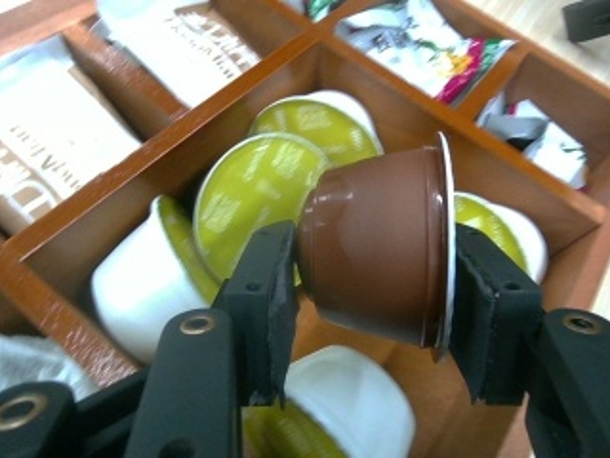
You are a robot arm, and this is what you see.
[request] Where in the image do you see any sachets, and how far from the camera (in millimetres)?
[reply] (25, 155), 133 millimetres
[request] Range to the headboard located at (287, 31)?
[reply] The camera can't see the headboard from here.
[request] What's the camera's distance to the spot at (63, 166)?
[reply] About 136 millimetres.
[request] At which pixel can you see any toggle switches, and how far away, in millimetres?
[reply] I can't spot any toggle switches.
